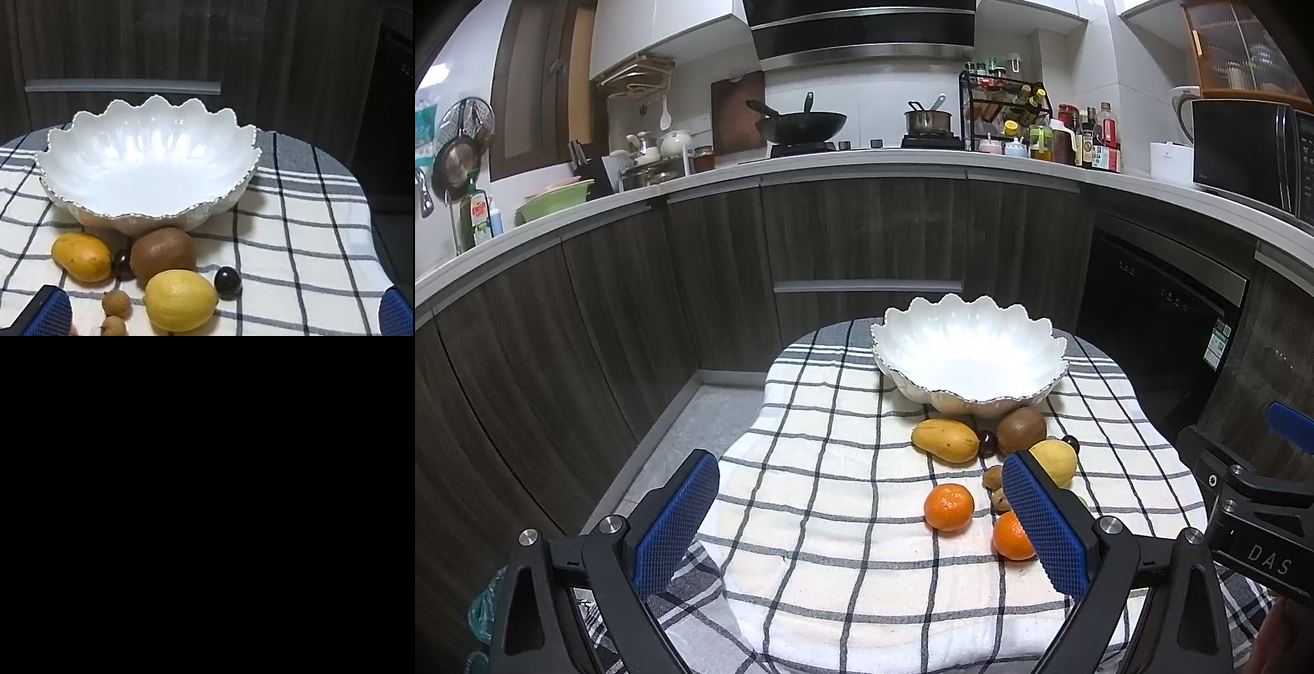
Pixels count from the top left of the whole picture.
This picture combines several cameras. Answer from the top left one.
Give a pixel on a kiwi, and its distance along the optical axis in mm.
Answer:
(162, 251), 338 mm

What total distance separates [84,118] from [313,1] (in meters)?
0.647

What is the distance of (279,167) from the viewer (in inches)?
21.64

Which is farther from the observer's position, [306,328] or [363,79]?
[363,79]

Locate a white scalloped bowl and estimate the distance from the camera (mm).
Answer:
(149, 173), 524 mm

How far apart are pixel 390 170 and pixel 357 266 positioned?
0.496 metres

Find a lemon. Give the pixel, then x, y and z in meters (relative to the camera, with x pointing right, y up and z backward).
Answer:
[180,299], at (-0.021, -0.106, -0.289)

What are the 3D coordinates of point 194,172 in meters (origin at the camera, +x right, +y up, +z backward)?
(-0.017, -0.006, -0.524)

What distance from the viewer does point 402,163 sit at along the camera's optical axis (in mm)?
732

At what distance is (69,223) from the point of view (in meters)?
0.430

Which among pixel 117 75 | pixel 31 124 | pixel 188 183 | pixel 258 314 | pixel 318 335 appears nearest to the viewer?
pixel 318 335

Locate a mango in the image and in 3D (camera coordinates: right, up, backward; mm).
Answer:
(81, 257), at (-120, -85, -342)

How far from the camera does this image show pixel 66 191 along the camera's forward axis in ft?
1.453

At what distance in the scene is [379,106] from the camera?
0.853 m

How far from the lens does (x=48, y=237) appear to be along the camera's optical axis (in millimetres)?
405

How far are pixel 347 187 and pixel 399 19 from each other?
0.484m

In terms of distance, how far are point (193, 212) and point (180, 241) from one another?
0.031 m

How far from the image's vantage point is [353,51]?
91.0 centimetres

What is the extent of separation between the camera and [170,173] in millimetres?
526

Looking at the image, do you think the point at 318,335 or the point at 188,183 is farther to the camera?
the point at 188,183

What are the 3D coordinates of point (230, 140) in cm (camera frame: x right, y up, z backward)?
(3.4, 3.8, -52.0)
